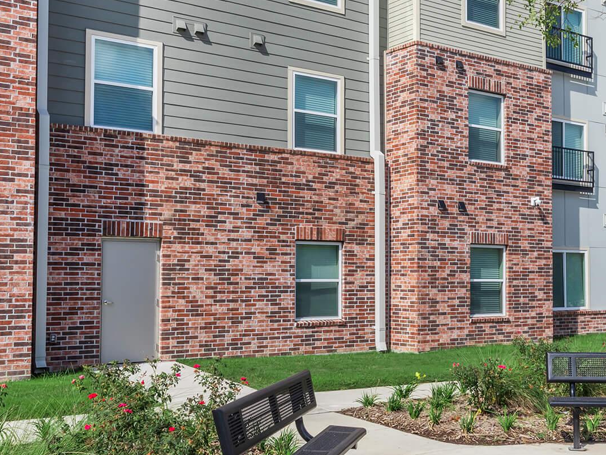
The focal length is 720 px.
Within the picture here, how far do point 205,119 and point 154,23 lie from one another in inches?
78.4

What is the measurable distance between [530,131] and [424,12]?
406 centimetres

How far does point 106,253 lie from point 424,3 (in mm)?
8798

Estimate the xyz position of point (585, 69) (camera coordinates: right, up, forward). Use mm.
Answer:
(8156, 4555, 19828)

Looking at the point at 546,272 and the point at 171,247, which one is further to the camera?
the point at 546,272

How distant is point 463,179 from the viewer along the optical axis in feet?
53.3

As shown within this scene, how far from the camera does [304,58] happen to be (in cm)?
1585

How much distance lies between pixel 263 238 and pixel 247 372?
3.45 metres

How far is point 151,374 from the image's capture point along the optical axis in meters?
11.4

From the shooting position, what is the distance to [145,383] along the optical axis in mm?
11350

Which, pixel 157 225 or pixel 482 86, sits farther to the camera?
pixel 482 86

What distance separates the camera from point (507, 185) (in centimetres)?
1696

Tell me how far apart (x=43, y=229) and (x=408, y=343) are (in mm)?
7678

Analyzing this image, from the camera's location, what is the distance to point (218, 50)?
1491cm

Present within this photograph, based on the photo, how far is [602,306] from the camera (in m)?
19.5

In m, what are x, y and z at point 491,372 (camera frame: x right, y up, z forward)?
(2.49, -1.90, 9.12)

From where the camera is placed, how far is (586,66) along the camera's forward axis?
19945mm

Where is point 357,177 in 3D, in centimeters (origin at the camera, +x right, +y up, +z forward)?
(126, 111, 1610)

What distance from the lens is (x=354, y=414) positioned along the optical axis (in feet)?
31.0

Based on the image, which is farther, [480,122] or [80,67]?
[480,122]

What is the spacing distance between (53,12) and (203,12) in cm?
278
